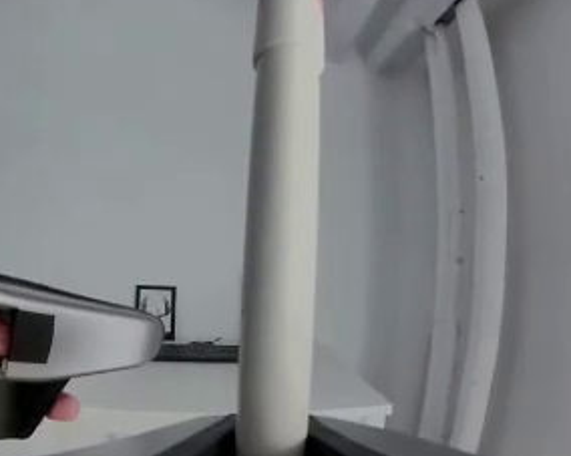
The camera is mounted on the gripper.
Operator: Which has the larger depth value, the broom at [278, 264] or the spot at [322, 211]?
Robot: spot at [322, 211]
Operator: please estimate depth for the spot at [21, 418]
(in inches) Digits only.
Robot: 4.0
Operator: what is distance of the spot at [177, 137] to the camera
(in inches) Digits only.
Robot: 45.0
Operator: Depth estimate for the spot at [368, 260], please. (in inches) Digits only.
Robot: 47.8
